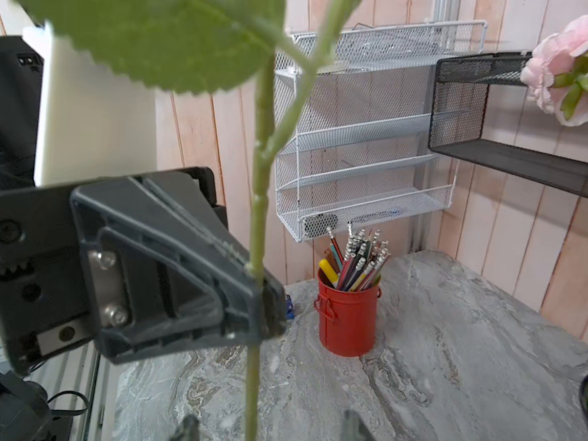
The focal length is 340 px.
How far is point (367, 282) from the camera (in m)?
0.49
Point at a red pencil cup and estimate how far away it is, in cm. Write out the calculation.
Position in the image: (345, 310)
Opposite edges: (317, 311), (375, 318)
Span in the image = √((375 − 317)² + (318 − 311)²) = 58 px
Physical span ≈ 8.9 cm
Depth = focal length × physical span ÷ span in the image = 340 × 8.9 ÷ 58 = 52.2 cm
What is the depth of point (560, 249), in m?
0.55
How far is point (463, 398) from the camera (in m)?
0.46
